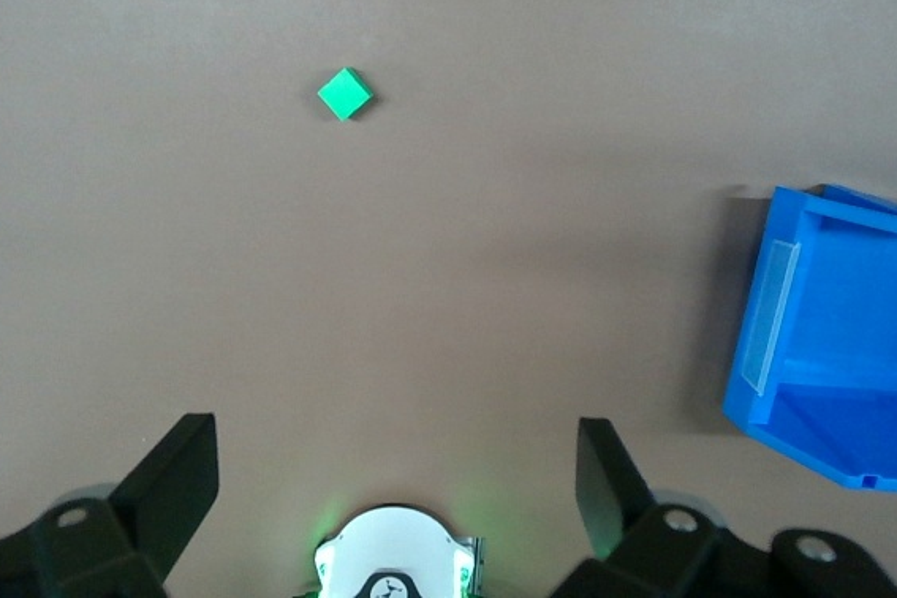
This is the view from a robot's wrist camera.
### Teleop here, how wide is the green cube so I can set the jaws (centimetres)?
3.6 cm

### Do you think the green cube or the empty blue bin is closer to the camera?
The green cube

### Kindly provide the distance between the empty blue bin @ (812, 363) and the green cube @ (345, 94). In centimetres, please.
56.0 cm

